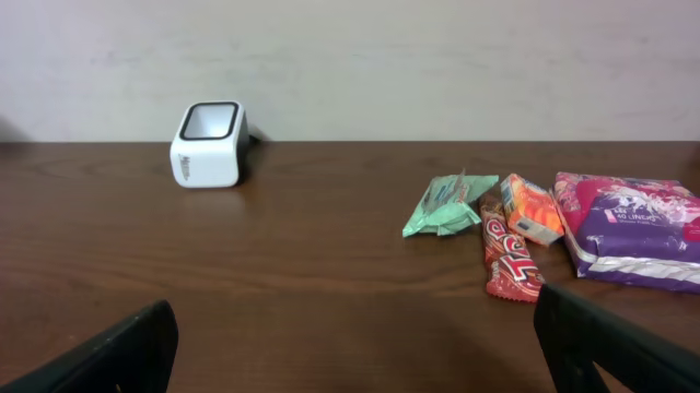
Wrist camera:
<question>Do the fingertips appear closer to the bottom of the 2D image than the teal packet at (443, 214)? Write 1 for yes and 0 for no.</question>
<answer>1</answer>
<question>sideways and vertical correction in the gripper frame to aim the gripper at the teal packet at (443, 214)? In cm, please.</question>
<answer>9.9cm right, 10.0cm down</answer>
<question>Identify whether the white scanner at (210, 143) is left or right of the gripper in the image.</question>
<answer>left</answer>
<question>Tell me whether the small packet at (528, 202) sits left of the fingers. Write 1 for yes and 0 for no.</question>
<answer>0</answer>
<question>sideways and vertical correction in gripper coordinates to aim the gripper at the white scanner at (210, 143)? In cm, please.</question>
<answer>18.0cm left, 5.9cm down</answer>
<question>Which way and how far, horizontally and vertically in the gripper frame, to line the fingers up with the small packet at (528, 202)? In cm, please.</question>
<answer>18.8cm right, 8.9cm down</answer>
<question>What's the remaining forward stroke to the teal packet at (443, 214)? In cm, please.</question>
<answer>approx. 25.6cm</answer>
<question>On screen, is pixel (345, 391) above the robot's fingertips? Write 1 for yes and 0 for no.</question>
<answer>0</answer>
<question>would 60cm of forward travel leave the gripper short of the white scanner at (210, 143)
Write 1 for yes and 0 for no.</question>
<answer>0</answer>
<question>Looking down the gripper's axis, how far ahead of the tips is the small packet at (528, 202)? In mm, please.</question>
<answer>approx. 262mm</answer>
